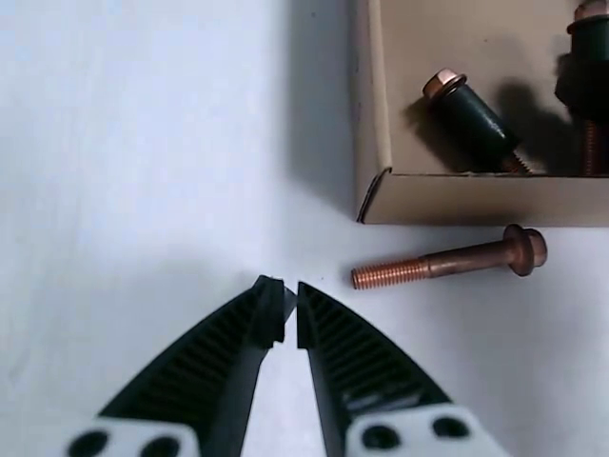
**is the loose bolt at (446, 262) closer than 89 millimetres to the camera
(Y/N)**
N

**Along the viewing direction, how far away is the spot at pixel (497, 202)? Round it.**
16 centimetres

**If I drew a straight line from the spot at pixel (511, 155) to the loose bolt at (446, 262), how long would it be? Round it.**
5 centimetres

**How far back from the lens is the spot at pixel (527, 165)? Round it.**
19 centimetres

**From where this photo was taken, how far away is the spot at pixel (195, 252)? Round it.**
18 centimetres

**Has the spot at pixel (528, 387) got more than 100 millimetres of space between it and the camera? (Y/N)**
Y

